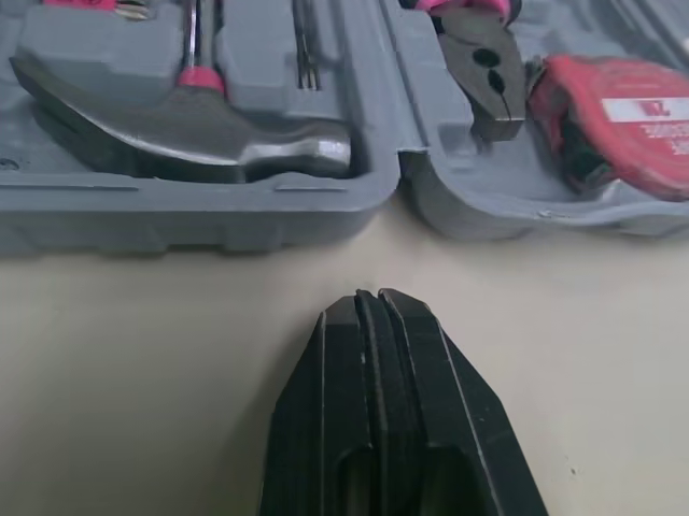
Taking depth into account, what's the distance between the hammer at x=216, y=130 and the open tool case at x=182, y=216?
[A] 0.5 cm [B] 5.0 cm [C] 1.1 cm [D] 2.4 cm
D
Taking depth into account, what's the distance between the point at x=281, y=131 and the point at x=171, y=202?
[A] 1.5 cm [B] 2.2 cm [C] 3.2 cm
C
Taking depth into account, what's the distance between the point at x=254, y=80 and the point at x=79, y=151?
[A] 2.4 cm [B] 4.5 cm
B
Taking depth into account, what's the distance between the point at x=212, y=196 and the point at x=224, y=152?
1.3 cm
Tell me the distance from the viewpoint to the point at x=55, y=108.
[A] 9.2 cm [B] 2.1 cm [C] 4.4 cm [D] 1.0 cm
A
